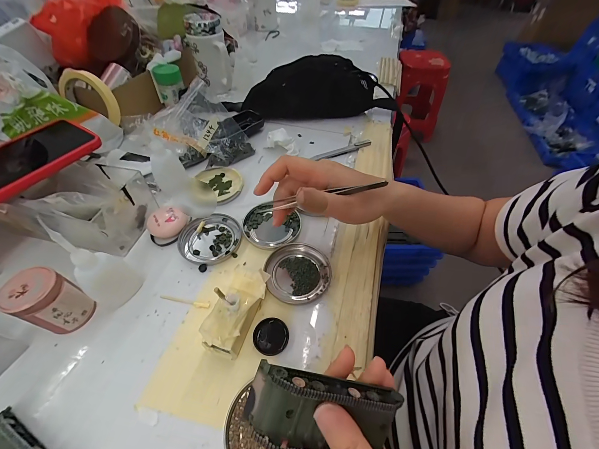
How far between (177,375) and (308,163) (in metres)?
0.24

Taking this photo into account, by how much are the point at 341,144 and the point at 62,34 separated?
55.1 cm

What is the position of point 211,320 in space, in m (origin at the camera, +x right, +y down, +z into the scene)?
(-0.083, 0.092, 0.242)

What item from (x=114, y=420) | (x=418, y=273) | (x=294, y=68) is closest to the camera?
(x=114, y=420)

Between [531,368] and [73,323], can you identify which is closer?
[531,368]

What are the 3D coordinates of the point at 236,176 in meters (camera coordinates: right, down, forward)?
(-0.102, -0.077, 0.412)

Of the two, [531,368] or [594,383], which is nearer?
[594,383]

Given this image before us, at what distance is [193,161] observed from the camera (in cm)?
42.8

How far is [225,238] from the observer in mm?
339

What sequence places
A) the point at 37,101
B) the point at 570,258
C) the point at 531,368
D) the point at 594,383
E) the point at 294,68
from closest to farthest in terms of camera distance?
the point at 594,383, the point at 531,368, the point at 570,258, the point at 37,101, the point at 294,68

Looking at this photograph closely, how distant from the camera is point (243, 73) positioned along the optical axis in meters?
0.62

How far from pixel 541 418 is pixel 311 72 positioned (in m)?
0.55

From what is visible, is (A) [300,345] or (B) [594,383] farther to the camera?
(A) [300,345]

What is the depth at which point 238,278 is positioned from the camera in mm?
271

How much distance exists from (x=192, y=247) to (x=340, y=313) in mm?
204

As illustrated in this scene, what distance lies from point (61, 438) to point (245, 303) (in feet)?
0.60

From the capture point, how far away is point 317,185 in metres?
0.24

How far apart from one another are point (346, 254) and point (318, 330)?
0.10 m

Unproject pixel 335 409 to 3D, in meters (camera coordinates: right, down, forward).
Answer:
(0.021, 0.109, 0.149)

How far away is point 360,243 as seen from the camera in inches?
13.23

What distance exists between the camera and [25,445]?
0.20m

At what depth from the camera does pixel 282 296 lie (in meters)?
0.29

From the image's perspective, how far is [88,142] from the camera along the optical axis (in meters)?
0.34
